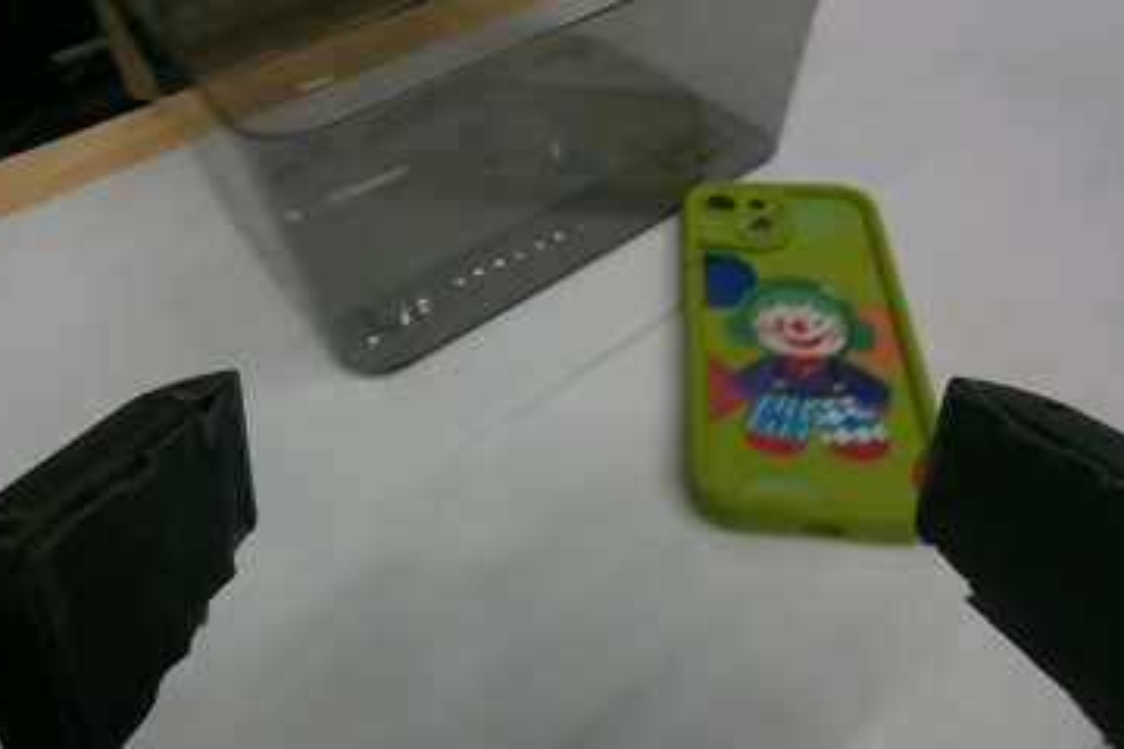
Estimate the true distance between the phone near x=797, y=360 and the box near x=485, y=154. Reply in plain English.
The distance from the phone to the box is 120 mm.
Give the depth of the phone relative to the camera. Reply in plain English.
Looking through the camera, the phone is about 223 mm away.
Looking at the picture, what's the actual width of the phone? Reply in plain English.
Measured across, the phone comes to 76 mm.
